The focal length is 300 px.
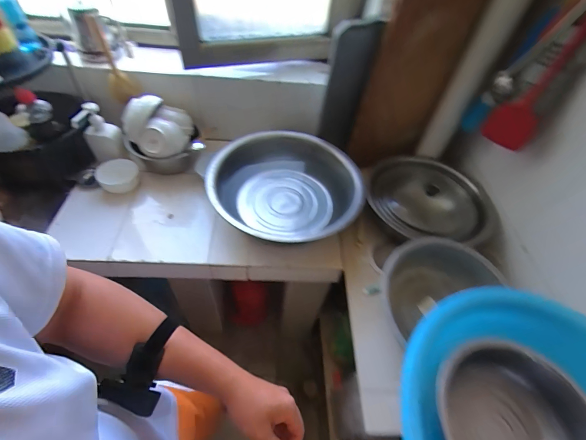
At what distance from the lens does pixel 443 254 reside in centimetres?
71.3

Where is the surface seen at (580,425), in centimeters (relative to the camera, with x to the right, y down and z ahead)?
(35.6, 25.4, 37.4)

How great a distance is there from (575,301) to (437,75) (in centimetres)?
61.2

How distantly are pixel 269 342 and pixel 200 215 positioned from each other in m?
0.73

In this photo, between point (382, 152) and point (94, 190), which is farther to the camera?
point (382, 152)

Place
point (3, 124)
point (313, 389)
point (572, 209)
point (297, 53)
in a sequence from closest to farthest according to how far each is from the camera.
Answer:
point (572, 209) → point (3, 124) → point (297, 53) → point (313, 389)

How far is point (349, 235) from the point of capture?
0.84m

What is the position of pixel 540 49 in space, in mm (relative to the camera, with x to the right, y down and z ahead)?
(513, -354, 627)

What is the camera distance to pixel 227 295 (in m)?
1.19

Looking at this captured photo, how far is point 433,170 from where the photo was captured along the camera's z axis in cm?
86.2

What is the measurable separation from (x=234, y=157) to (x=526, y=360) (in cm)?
76.5

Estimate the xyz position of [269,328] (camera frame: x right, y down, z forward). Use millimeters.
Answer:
(-100, 463, 1283)

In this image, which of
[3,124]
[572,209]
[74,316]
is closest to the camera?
[74,316]

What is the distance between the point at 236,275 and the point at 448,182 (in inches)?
25.06

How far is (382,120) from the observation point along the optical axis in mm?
933

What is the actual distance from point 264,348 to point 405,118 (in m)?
1.05

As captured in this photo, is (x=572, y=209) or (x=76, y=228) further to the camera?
(x=76, y=228)

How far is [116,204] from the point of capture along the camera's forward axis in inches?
32.68

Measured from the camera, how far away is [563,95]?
24.34 inches

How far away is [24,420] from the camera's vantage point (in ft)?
0.65

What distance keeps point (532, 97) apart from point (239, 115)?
0.74m

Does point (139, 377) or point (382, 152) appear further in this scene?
point (382, 152)

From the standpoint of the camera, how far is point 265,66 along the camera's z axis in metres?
0.93
